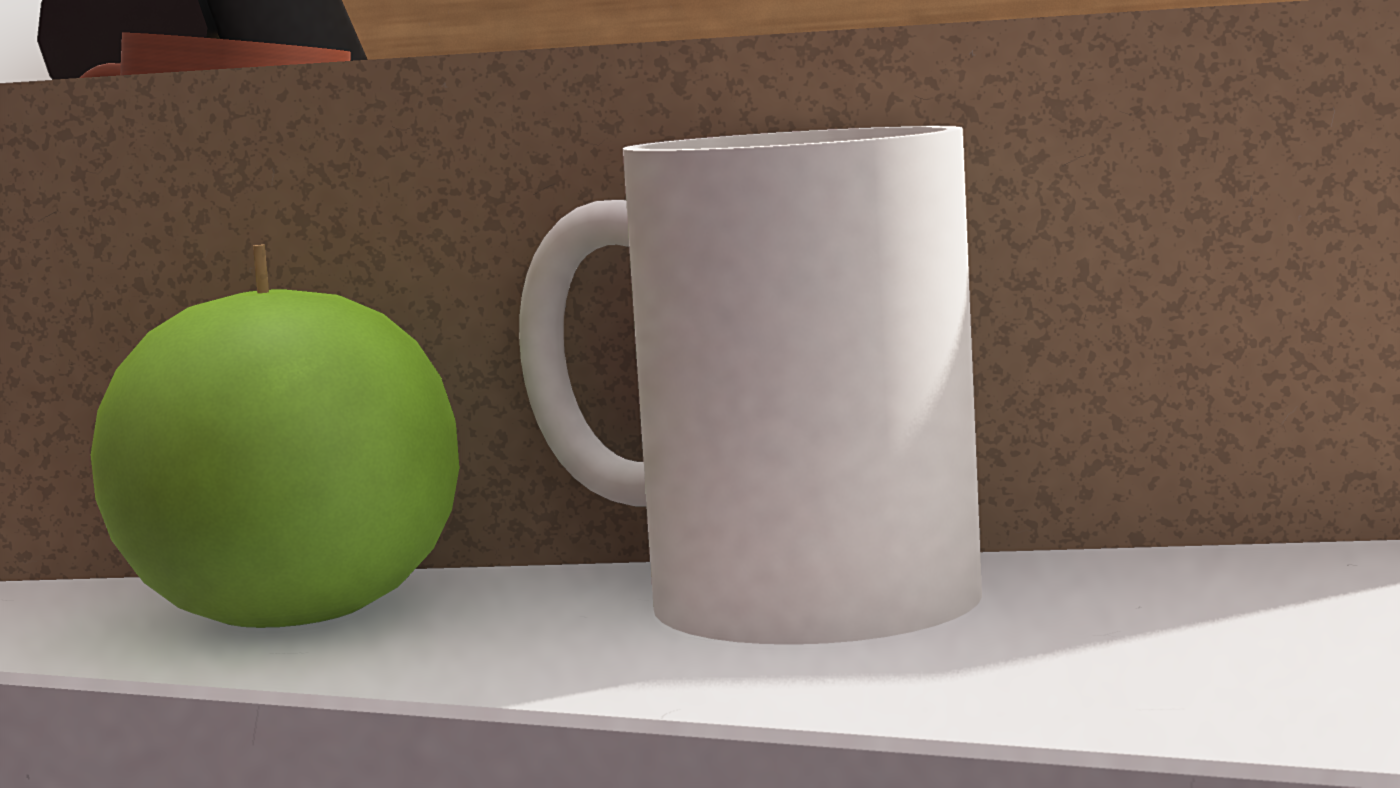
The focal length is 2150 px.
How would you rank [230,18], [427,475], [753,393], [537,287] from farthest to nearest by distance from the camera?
[230,18] → [537,287] → [427,475] → [753,393]

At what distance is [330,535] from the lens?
434 mm

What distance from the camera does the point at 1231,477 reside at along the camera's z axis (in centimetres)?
48.2

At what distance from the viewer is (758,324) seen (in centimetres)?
41.6

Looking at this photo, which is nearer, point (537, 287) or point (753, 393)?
point (753, 393)

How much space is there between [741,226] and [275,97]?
139 millimetres

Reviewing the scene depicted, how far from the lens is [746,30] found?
3.782ft

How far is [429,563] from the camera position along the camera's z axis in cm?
51.0

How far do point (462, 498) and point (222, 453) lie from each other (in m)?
0.089

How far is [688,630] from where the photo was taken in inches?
17.23

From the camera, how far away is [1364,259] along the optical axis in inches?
18.53

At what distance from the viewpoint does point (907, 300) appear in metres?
0.420

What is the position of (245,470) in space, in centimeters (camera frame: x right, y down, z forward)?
(-9.0, 1.5, 42.7)

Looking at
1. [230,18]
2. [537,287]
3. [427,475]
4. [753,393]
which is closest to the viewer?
[753,393]

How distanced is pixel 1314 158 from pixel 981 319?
0.080m

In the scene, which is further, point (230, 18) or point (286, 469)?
point (230, 18)

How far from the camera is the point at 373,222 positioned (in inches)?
19.61

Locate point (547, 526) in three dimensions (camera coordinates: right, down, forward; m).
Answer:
(-0.036, 0.031, 0.505)

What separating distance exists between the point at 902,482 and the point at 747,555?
34 millimetres

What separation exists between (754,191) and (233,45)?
1.402ft

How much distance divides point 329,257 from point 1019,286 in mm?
160

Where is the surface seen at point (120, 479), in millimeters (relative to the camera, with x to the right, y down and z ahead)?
(-118, 17, 438)

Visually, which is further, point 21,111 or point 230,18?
point 230,18
